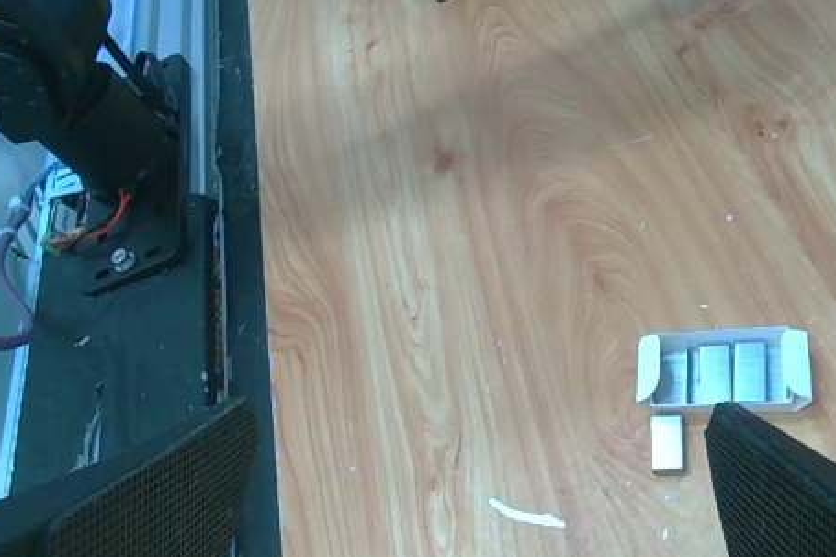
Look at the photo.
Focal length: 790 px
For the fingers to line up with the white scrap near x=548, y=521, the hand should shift 2.1 centimetres right.
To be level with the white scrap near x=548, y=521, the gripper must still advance 6.0 centimetres.
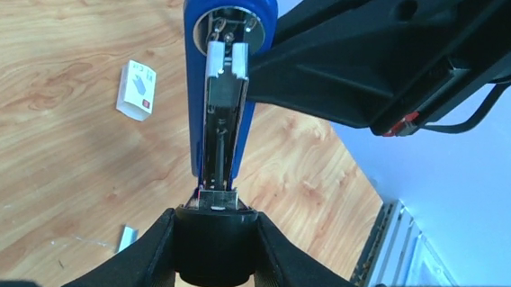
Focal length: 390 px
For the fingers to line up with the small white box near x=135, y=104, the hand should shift 8.0 centimetres left.
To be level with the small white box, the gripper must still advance 19.9 centimetres.
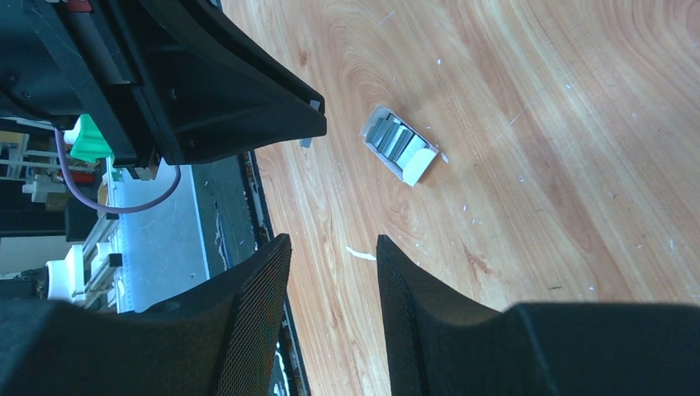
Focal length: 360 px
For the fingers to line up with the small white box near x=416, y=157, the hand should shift 5.3 centimetres right.
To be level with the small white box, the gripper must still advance 9.6 centimetres.
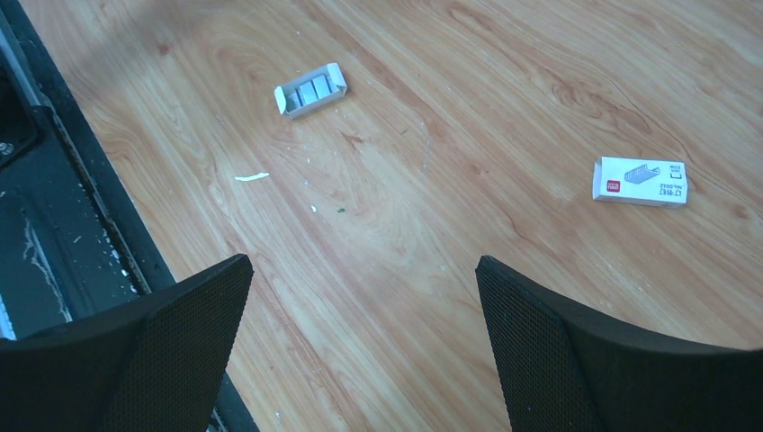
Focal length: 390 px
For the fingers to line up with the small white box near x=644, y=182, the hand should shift 19.2 centimetres right.
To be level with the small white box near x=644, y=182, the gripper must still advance 11.0 centimetres.
